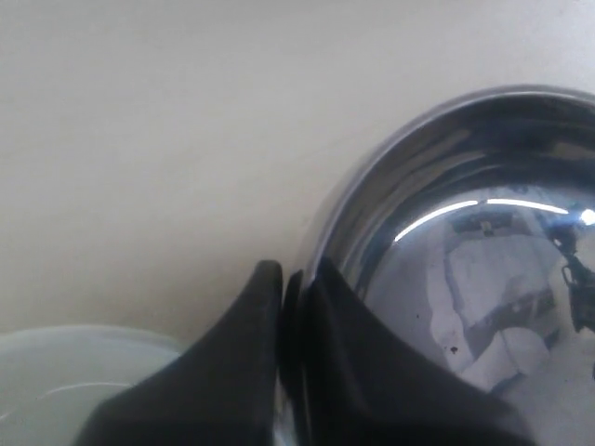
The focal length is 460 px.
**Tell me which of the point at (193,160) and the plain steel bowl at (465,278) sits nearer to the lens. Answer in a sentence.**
The point at (193,160) and the plain steel bowl at (465,278) differ in depth, and the closer of them is the plain steel bowl at (465,278).

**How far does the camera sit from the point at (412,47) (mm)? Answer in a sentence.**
The camera's distance to the point at (412,47) comes out to 205 mm.

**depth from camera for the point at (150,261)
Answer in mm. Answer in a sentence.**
The distance from the camera to the point at (150,261) is 165 mm.

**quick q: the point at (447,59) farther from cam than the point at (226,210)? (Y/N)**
Y

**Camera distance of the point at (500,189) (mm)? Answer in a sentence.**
The camera is separated from the point at (500,189) by 160 mm.

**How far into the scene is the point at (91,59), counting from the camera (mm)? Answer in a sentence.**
The point at (91,59) lies at roughly 170 mm from the camera.

